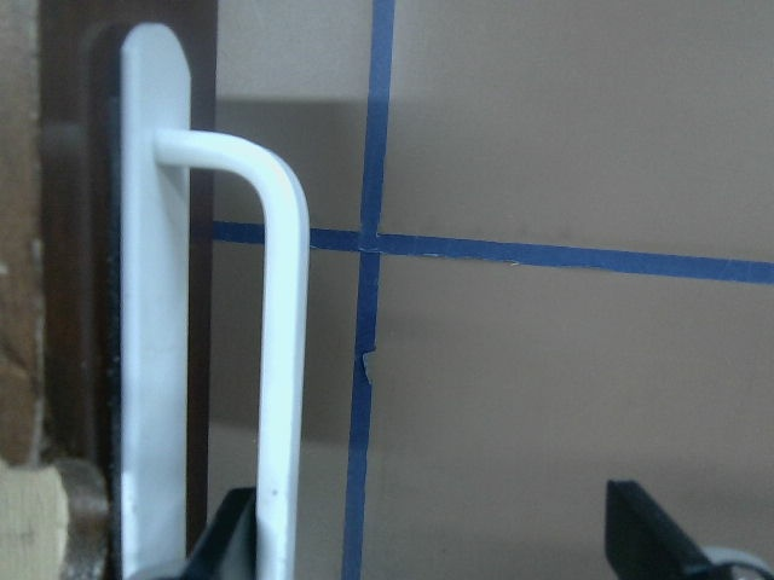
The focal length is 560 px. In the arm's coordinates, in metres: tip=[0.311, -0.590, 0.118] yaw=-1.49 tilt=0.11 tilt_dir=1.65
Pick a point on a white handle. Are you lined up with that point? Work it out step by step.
White handle: pixel (160, 148)
Going straight down, the gripper lands at: (439, 386)
Offset right in the image: about -0.061 m
Offset up in the image: about 0.095 m
Image right, in the arm's axes = (cos(yaw), sin(yaw)) = (cos(-1.49), sin(-1.49)) = (0.081, -0.997)
Image up, in the arm's axes = (-sin(yaw), cos(yaw)) = (0.997, 0.081)
Move = offset right * image right + offset up * image up = -0.061 * (0.081, -0.997) + 0.095 * (0.997, 0.081) = (0.090, 0.069) m
Target = tip + move = (0.311, -0.590) + (0.090, 0.069) = (0.401, -0.521) m
Length of the move = sqrt(0.090^2 + 0.069^2) = 0.113 m
Lined up (within 0.02 m)? 0.113 >= 0.02, so no
